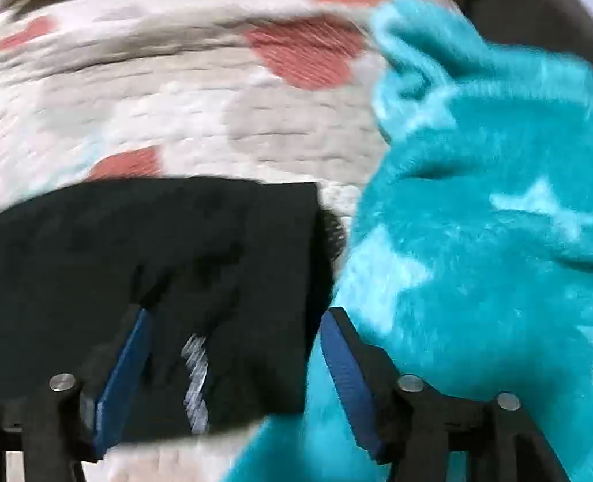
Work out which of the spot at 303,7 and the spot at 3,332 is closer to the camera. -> The spot at 3,332
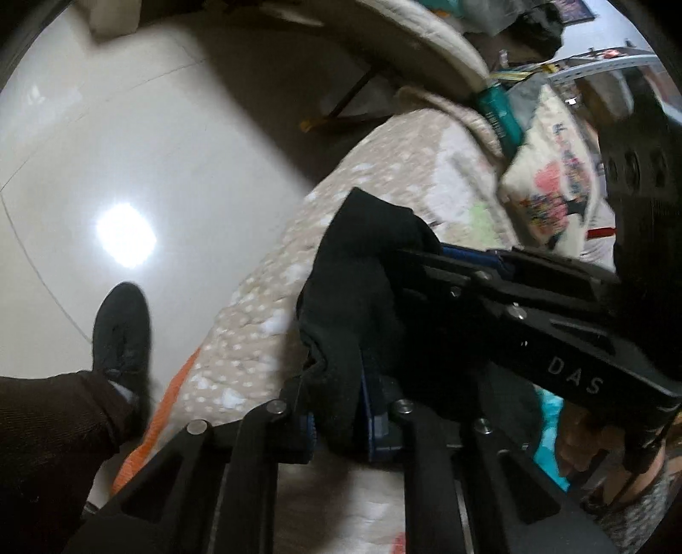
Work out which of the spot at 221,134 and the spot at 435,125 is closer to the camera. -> The spot at 435,125
